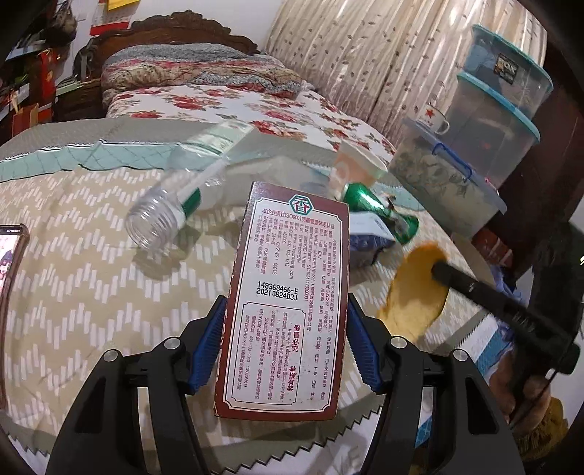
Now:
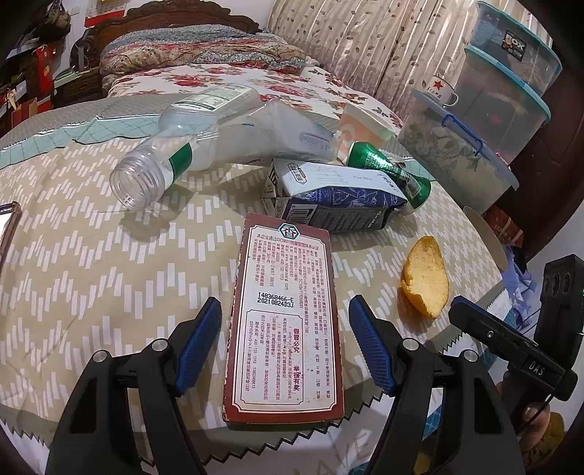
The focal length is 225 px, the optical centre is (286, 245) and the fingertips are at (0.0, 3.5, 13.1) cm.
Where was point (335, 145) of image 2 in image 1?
[331, 187]
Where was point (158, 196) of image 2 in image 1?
[171, 237]
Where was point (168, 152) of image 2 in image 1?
[178, 196]
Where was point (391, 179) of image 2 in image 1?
[381, 220]
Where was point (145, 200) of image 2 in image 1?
[160, 241]
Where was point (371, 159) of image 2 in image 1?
[363, 201]
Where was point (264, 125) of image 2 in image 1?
[268, 176]
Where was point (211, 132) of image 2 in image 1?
[219, 179]
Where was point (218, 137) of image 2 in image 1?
[225, 184]
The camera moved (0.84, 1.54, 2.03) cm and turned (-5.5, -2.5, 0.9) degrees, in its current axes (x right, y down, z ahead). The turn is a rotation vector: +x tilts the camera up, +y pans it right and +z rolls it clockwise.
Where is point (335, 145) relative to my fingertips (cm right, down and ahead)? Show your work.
Same point in image 1: (331, 187)
Lens distortion: too large to triangulate
Estimated depth ≈ 19.3 cm
Right of the camera ≈ 4.6 cm
Down from the camera ≈ -9.4 cm
From the fingertips = (right, down, depth) - fingertips = (4.6, -9.4, 19.3) - (0.0, 3.5, 13.1) = (4.6, -12.9, 6.2) cm
Between the fingers? no
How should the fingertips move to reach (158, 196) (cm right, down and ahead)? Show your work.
Same point in image 1: (171, 237)
Lens distortion: too large to triangulate
Estimated depth ≈ 13.0 cm
Right of the camera ≈ -8.6 cm
Down from the camera ≈ -3.3 cm
From the fingertips = (right, down, depth) - fingertips = (-8.6, -3.3, 13.0) - (0.0, 3.5, 13.1) = (-8.6, -6.8, -0.1) cm
Between the fingers? no
